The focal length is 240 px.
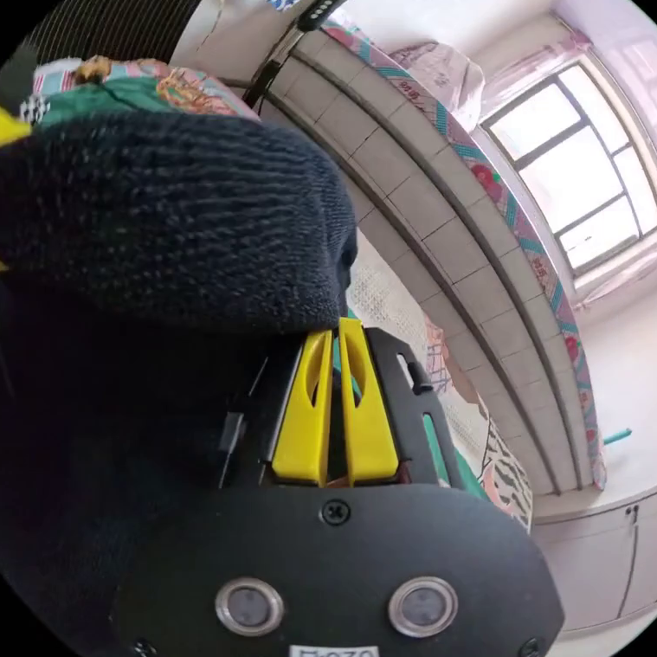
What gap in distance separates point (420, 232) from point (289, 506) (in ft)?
3.578

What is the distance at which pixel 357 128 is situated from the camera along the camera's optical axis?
2.680ft

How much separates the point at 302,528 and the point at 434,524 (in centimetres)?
2.9

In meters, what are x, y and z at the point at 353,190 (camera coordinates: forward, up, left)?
(0.963, 0.601, -0.105)

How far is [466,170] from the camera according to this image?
0.719 m

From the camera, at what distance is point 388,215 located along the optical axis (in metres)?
0.955

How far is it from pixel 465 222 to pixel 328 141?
682mm

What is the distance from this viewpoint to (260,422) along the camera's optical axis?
0.072 meters

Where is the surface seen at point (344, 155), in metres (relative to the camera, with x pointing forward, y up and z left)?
(0.902, 0.750, -0.060)

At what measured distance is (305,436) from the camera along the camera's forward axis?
0.069 meters

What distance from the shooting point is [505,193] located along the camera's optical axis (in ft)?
2.253

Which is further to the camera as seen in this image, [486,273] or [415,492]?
[486,273]

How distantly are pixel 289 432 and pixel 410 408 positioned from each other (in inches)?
1.54

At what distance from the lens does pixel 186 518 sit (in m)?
0.042

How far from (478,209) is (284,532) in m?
1.078

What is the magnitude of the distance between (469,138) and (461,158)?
90mm

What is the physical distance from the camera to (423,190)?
2.797 feet

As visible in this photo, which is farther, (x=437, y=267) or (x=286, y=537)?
(x=437, y=267)

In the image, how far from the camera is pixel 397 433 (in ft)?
0.219

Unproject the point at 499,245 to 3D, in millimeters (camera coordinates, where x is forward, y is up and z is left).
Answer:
(810, 341, -691)

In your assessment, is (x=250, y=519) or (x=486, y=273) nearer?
(x=250, y=519)
